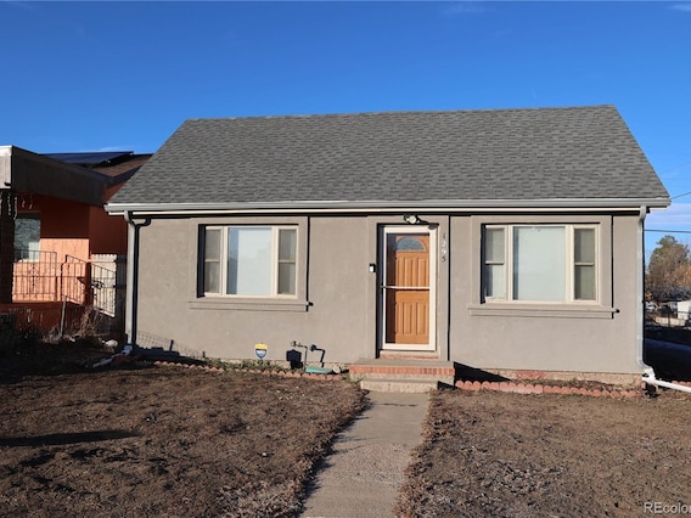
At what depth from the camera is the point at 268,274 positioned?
34.2ft

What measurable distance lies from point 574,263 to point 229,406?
5.64 metres

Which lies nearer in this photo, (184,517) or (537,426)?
(184,517)

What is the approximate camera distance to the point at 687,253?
253 feet

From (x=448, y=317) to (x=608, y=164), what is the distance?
3637 millimetres

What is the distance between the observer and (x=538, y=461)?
5.47 metres

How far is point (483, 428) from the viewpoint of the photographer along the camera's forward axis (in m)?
6.61

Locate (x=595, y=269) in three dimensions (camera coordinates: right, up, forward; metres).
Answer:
(3.82, -0.16, 9.46)

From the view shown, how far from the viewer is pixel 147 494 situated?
4.41m

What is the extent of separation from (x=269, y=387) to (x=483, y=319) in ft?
11.4

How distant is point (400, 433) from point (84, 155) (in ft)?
54.5

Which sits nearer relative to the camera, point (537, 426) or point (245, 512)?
point (245, 512)

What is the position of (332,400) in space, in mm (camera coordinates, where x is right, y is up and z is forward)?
(-167, -1845, 7991)

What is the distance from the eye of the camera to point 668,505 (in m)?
4.49

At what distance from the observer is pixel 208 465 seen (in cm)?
512

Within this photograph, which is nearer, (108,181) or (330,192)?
(330,192)

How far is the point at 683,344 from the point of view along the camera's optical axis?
812 inches

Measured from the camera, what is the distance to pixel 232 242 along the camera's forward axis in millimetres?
10565

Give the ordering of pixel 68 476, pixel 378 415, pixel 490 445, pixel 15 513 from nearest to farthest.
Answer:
1. pixel 15 513
2. pixel 68 476
3. pixel 490 445
4. pixel 378 415

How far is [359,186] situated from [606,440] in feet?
18.1

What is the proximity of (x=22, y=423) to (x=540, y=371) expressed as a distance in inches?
279

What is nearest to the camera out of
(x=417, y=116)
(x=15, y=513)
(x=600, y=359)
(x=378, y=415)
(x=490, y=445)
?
(x=15, y=513)

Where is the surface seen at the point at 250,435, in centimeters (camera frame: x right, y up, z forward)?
(-95, -176, 610)
